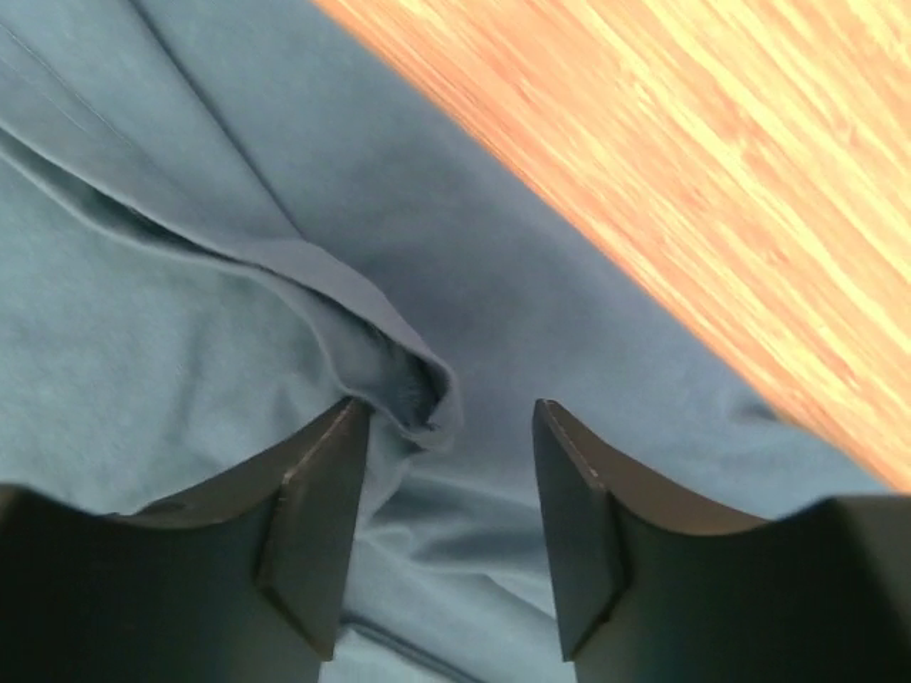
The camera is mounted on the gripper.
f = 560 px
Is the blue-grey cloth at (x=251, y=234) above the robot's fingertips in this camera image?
Yes.
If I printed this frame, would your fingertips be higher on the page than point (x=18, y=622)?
Yes.
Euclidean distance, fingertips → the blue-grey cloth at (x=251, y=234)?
I'd put it at 73 millimetres.
